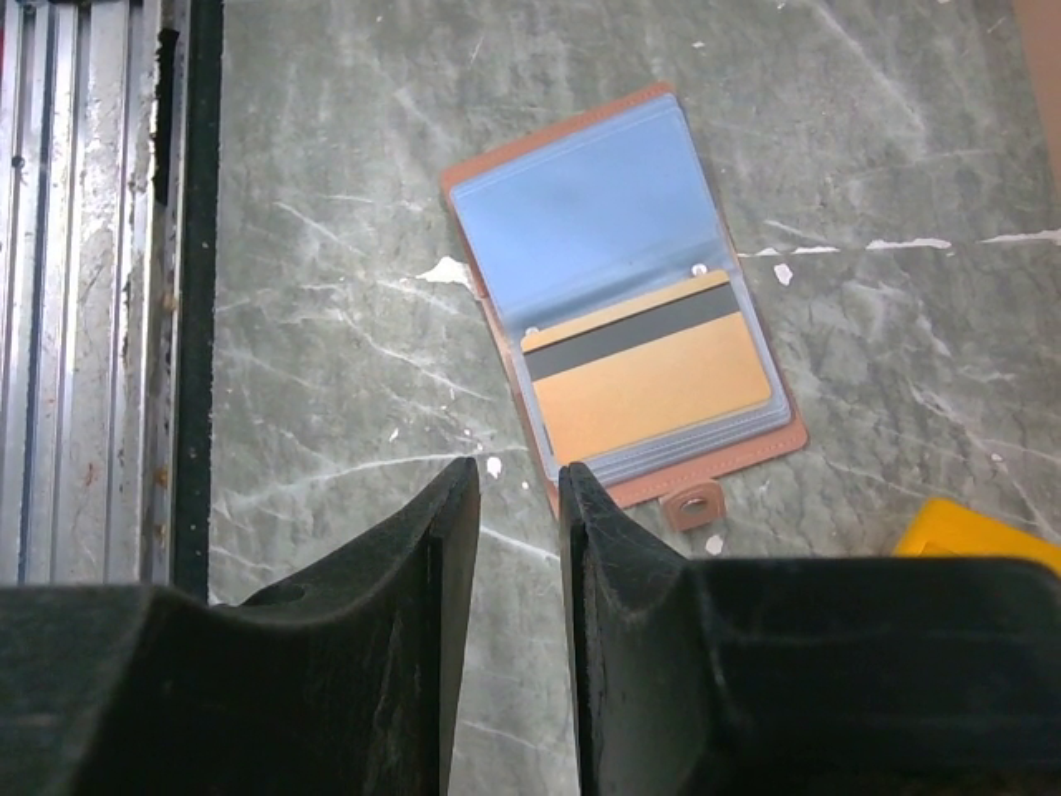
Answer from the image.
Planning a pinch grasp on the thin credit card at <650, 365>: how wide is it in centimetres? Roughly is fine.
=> 5
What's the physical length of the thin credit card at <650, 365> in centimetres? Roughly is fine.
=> 9
